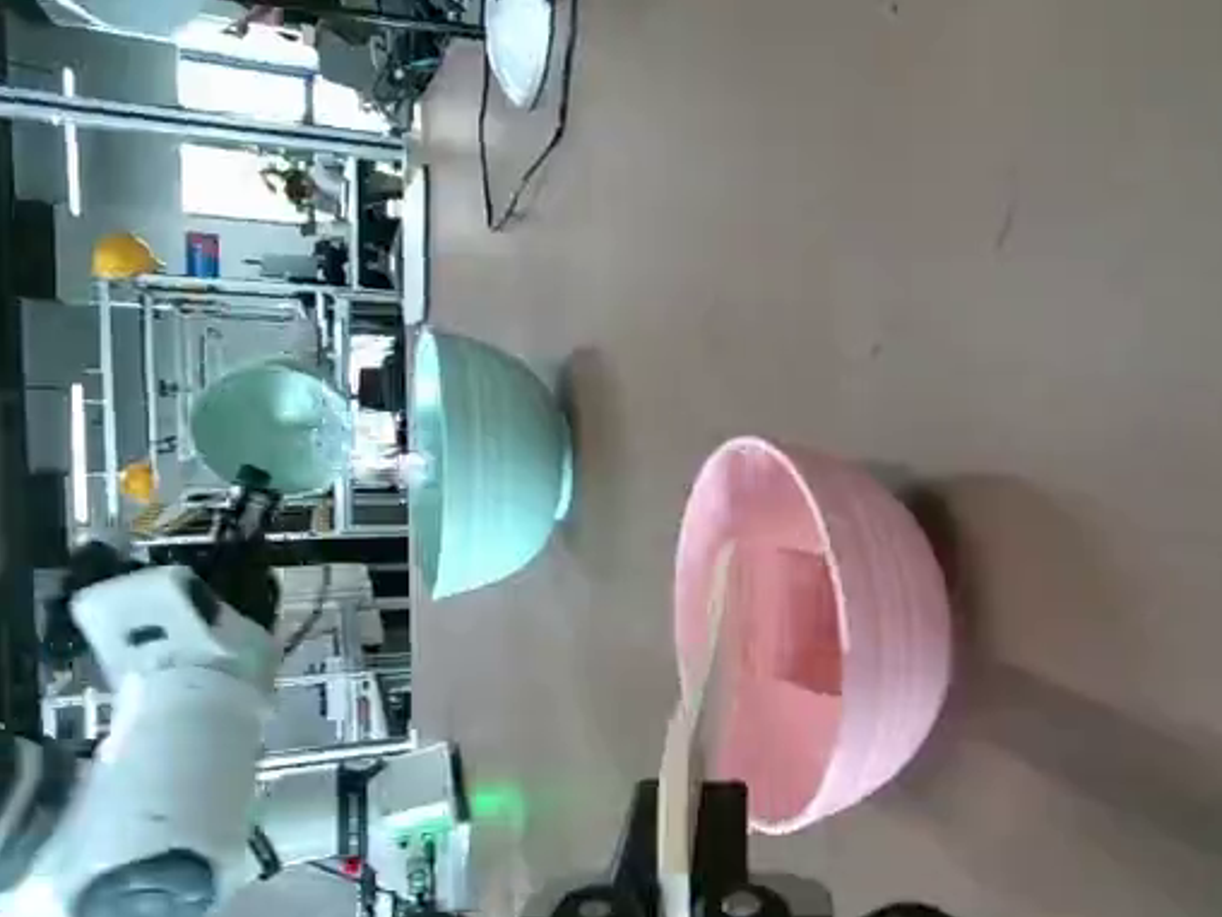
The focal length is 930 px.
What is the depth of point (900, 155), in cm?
30.8
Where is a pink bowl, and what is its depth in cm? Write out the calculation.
Location: (845, 735)
Edges: (813, 453), (813, 821)
Size in pixels = 821 - 453 = 368 px
Physical size: about 10.1 cm
Distance = focal length * physical size / size in pixels = 930 * 10.1 / 368 = 25.5 cm
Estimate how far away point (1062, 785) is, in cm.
24.5
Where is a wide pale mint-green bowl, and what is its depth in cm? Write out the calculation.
Location: (491, 494)
Edges: (490, 347), (490, 583)
Size in pixels = 583 - 347 = 236 px
Physical size: about 16.5 cm
Distance = focal length * physical size / size in pixels = 930 * 16.5 / 236 = 65.0 cm
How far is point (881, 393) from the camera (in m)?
0.320
